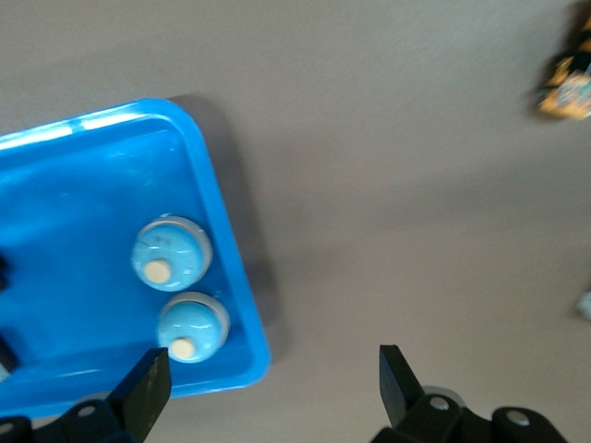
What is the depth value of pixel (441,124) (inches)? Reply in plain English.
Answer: From where the picture was taken, pixel (441,124) is about 10.9 in away.
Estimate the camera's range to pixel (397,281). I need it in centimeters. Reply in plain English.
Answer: The distance from the camera to pixel (397,281) is 32.5 cm.
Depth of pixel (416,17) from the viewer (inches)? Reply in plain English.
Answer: Pixel (416,17) sits 10.0 in from the camera.
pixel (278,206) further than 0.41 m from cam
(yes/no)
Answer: No
